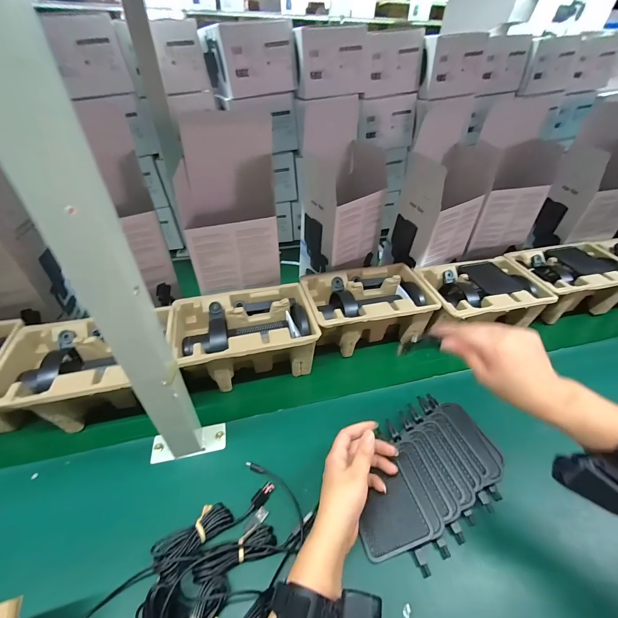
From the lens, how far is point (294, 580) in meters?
0.282

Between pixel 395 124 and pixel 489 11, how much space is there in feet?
5.086

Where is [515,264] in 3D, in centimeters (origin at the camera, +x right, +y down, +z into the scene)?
(43.6, -9.4, 64.4)

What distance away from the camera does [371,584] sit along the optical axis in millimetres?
331

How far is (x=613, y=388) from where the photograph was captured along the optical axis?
768 millimetres

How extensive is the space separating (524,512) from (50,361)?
674 millimetres

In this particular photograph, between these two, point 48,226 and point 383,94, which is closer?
point 48,226

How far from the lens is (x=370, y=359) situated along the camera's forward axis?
23.77 inches

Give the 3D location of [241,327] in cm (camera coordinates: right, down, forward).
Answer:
(-11.9, 3.2, 53.3)

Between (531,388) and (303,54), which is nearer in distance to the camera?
(531,388)

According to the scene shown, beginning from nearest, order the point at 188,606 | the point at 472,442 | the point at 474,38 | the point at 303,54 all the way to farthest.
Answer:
the point at 188,606 → the point at 472,442 → the point at 303,54 → the point at 474,38

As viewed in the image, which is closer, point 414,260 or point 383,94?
point 414,260

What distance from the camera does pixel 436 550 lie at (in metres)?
0.349

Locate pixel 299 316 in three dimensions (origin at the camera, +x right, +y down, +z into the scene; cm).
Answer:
(-1.5, 1.2, 51.4)

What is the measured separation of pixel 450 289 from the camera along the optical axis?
62.0 centimetres

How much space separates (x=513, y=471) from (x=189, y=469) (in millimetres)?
495

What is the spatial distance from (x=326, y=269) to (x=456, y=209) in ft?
0.896

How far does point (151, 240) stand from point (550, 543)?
0.731 metres

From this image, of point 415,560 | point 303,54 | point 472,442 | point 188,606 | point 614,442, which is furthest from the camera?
point 303,54

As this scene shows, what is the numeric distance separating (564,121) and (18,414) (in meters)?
1.493

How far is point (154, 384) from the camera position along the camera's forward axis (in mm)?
316

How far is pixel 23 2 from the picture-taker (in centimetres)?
16.6

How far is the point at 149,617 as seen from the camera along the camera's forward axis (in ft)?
0.931
